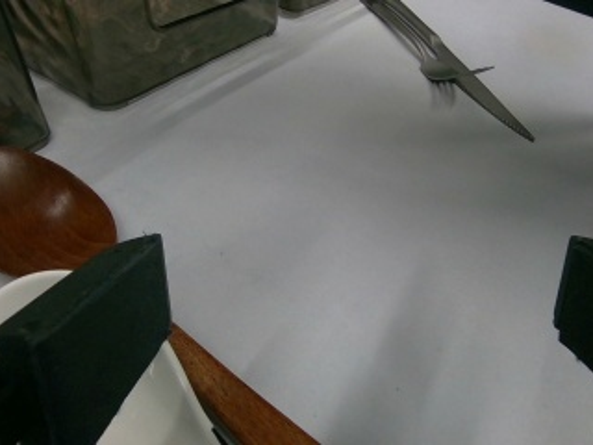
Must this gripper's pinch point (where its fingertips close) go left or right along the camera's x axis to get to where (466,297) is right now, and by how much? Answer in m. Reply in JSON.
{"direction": "right", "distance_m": 0.053}

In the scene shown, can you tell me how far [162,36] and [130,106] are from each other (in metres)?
0.04

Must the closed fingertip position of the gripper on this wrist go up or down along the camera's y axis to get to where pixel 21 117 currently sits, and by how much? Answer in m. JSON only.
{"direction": "up", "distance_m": 0.050}

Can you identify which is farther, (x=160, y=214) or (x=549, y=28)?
(x=549, y=28)

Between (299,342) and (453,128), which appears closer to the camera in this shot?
(299,342)

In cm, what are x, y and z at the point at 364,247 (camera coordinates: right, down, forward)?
(3.0, 1.1, 17.3)

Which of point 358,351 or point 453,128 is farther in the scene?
point 453,128

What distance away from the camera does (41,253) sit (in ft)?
0.46

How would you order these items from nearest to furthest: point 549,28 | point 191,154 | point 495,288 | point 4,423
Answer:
1. point 4,423
2. point 495,288
3. point 191,154
4. point 549,28

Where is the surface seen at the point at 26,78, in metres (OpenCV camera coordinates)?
(-0.106, -0.057, 0.166)

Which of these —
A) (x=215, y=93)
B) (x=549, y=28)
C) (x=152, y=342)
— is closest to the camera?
(x=152, y=342)

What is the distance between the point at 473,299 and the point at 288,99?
0.15 m

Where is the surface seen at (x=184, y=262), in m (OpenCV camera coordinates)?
(-0.042, 0.015, 0.157)

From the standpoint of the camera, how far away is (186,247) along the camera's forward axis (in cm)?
16.2

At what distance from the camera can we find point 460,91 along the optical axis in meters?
0.28

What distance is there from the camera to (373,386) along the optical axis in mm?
134

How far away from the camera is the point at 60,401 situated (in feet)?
0.20

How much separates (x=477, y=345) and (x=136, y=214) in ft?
0.48

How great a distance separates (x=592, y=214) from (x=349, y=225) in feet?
0.47

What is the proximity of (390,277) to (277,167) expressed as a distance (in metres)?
0.08

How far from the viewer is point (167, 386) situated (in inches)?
4.57

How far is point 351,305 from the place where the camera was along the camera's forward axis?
0.505 feet

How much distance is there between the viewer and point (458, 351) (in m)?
0.15

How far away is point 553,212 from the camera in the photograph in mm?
206

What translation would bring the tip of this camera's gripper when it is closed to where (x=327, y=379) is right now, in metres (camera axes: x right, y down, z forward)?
(-0.008, 0.045, 0.022)

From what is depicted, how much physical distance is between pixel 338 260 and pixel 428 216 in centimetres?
5.6

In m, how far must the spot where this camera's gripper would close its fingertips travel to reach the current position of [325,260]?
0.06
